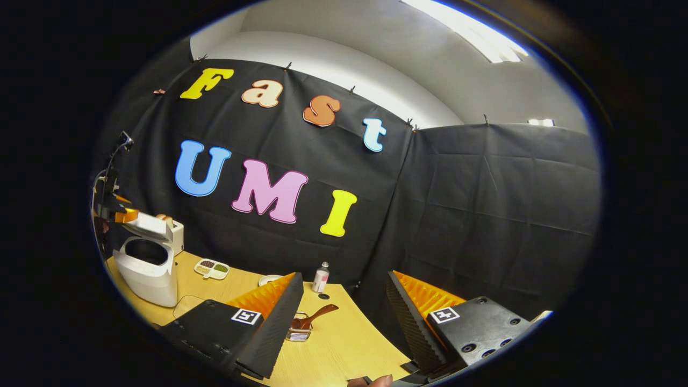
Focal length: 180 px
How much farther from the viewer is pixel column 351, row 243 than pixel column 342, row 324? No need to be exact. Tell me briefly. It's 60 cm farther away.
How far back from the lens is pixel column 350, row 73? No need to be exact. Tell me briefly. Close to 116 cm.
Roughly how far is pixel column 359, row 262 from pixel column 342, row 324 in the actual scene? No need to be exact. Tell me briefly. Somewhere around 65 cm.
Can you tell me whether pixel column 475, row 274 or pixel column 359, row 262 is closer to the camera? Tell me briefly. Pixel column 475, row 274, by the look of it.
